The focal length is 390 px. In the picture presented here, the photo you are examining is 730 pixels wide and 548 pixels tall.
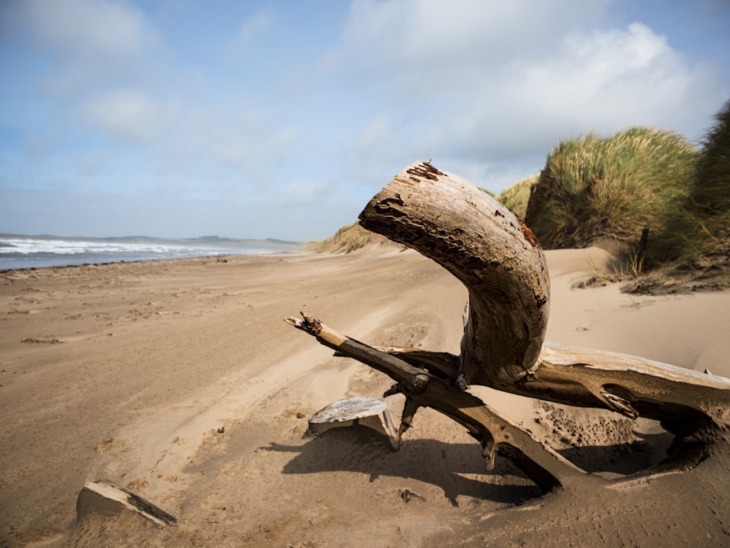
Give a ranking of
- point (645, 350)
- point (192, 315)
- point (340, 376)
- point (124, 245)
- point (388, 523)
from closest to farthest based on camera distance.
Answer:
point (388, 523), point (645, 350), point (340, 376), point (192, 315), point (124, 245)

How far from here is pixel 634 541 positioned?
174cm

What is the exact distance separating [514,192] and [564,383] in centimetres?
1786

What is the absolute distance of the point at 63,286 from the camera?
10.9m

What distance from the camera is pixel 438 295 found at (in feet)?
23.6

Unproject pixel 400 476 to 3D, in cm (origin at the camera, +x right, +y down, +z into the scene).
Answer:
(25, 141, 274)

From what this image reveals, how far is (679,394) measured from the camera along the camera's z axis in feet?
7.27

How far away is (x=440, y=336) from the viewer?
16.8 ft

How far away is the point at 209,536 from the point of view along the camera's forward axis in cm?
221

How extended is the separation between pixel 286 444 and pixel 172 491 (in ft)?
2.82

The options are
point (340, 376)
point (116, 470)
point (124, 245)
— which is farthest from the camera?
point (124, 245)

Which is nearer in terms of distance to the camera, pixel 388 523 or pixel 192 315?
pixel 388 523

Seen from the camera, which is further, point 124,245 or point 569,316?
point 124,245

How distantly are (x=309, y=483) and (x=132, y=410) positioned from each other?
7.21ft

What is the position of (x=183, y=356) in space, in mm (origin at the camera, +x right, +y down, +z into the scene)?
(-2429, 1103, 5317)

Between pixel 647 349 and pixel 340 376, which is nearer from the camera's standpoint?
pixel 647 349

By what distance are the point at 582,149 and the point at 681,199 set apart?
4880 millimetres

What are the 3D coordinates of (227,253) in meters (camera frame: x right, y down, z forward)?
(-12.89, -1.91, 37.05)

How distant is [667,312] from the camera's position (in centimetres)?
400

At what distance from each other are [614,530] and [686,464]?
2.25 feet

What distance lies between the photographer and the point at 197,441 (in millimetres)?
3364

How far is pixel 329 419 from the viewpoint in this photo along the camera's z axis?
10.3 feet

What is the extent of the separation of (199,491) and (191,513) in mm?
259
